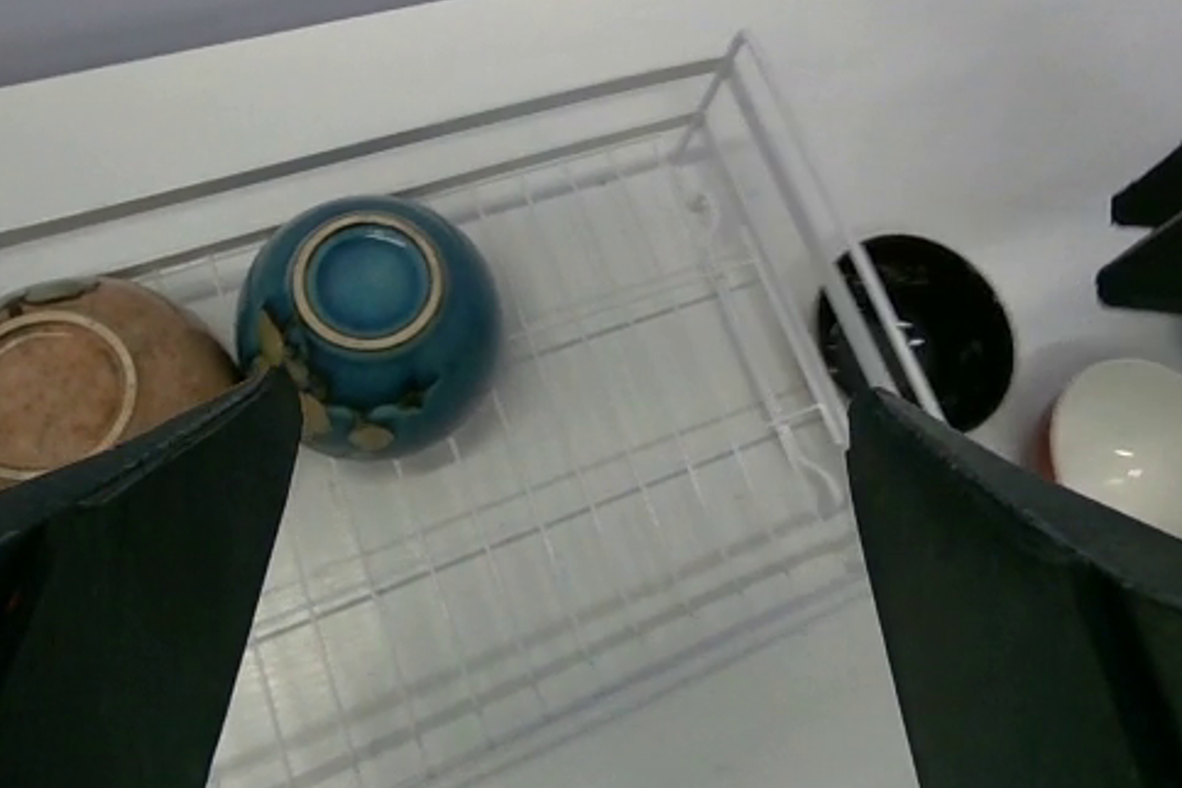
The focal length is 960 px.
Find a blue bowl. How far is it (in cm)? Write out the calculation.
Location: (370, 297)
Opposite edges: (290, 220), (454, 424)
Apparent size = sqrt((454 - 290)**2 + (424 - 220)**2) = 262 px
Actual size ~ 11.3 cm
Distance = focal length * actual size / apparent size = 960 * 11.3 / 262 = 41.4 cm
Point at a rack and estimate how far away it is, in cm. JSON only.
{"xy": [637, 515], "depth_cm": 49.9}
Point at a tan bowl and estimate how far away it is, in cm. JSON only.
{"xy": [69, 368], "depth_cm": 36.5}
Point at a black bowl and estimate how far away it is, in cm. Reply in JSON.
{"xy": [958, 331], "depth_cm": 53.7}
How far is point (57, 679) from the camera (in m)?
0.086
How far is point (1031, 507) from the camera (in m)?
0.095
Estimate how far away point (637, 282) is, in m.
0.548
